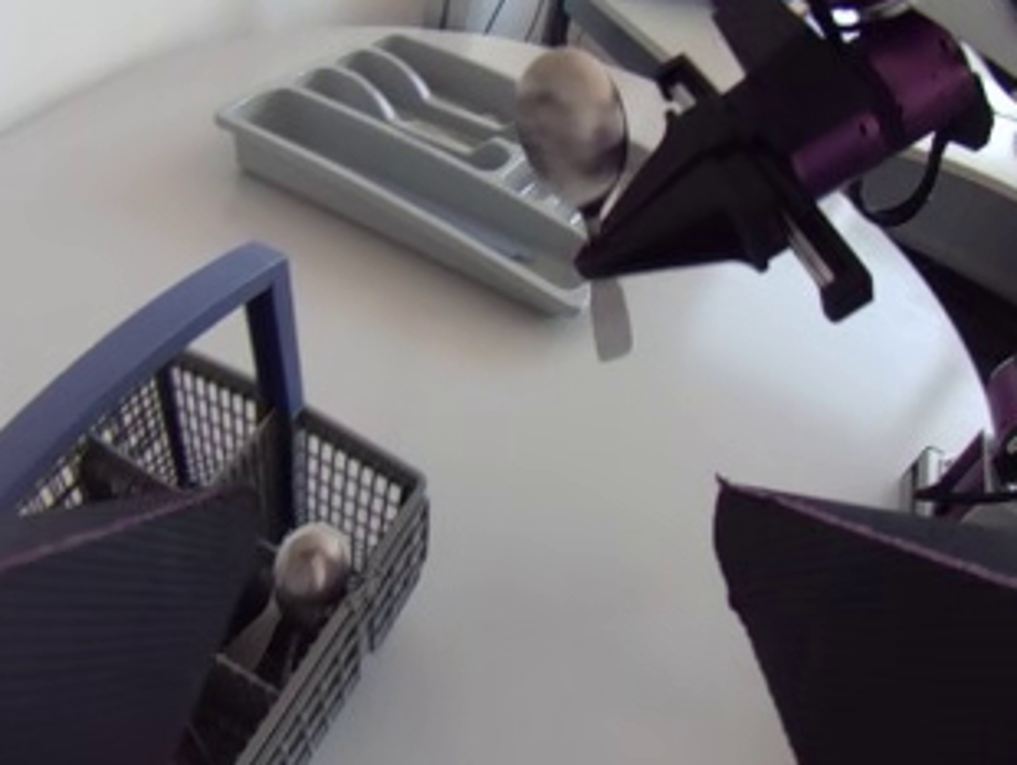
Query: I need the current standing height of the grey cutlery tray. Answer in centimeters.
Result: As it sits, the grey cutlery tray is 5.7 centimetres tall.
